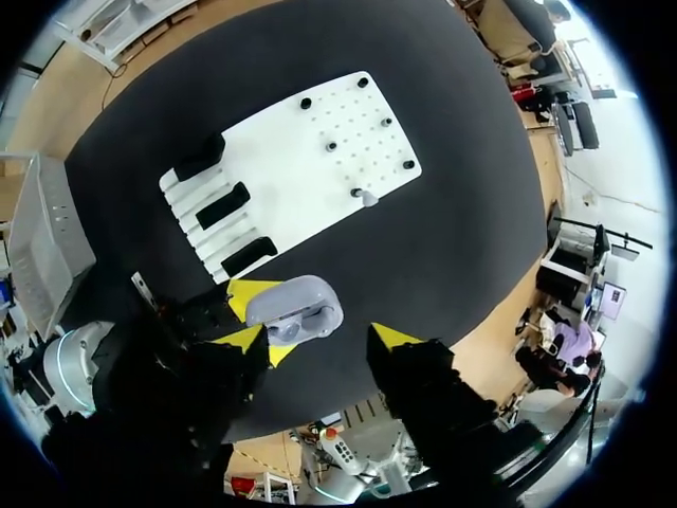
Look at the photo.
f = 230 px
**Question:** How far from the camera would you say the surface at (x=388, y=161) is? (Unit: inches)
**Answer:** approximately 10.0 inches

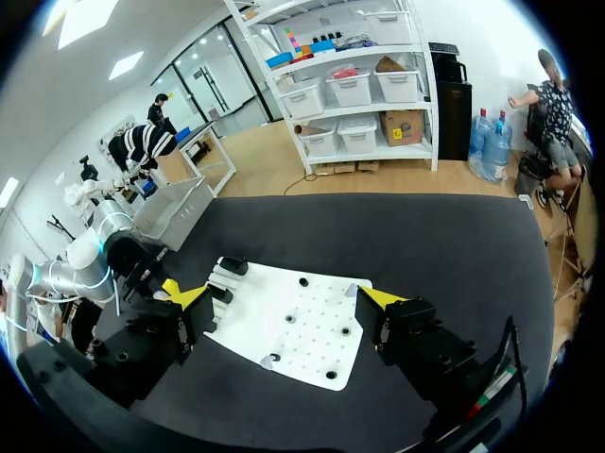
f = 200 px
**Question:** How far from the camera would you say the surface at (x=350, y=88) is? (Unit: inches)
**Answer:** approximately 41.7 inches

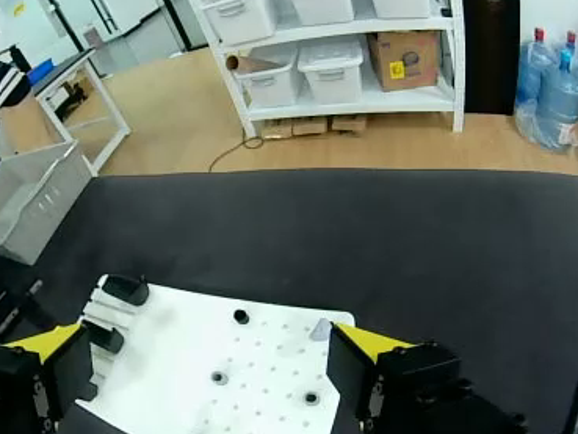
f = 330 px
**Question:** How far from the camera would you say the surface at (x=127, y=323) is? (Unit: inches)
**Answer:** approximately 12.1 inches

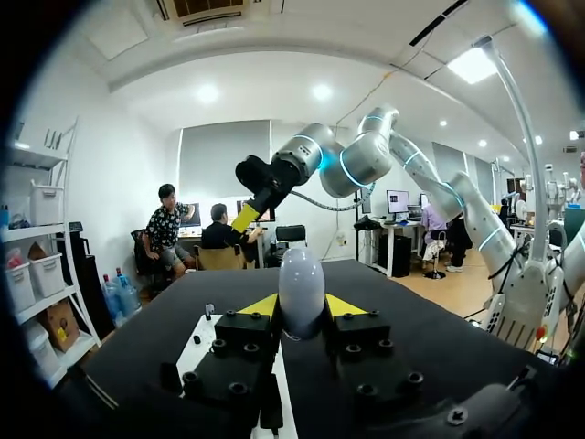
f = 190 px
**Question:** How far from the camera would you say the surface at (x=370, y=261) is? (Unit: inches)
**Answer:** approximately 109.9 inches

